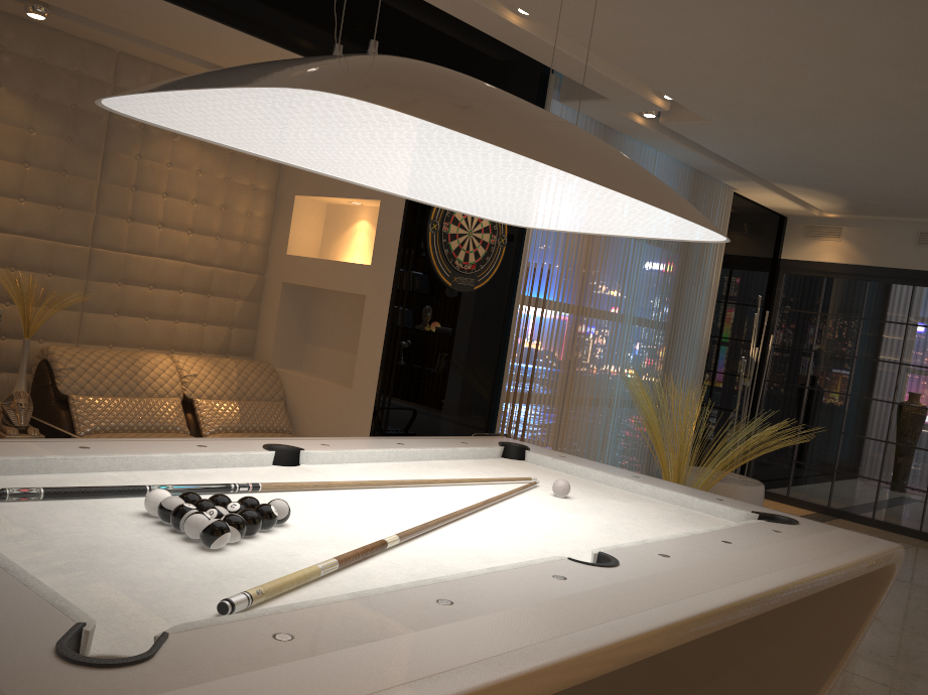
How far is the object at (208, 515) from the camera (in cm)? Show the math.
Endpoints: (144, 506), (288, 519)
Real size: about 29.9 cm
Apparent size = sqrt((288 - 144)^2 + (519 - 506)^2) = 145 px
Focal length: about 890 px
Distance = focal length * real size / apparent size = 890 * 29.9 / 145 = 183.5 cm
